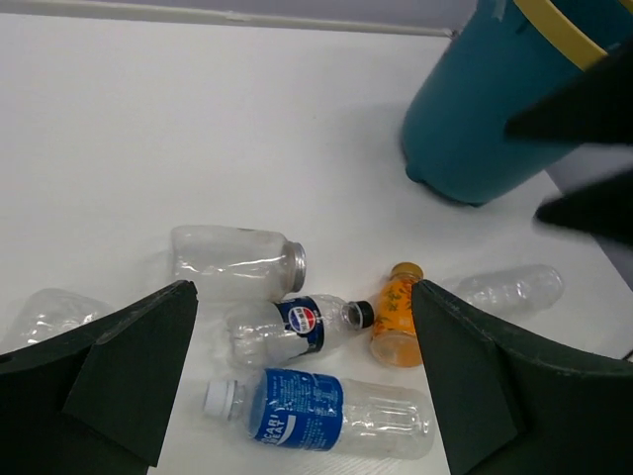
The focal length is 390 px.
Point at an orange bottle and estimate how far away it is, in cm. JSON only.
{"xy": [394, 346], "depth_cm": 39.5}
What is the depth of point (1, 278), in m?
0.329
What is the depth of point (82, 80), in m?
0.449
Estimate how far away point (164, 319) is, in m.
0.119
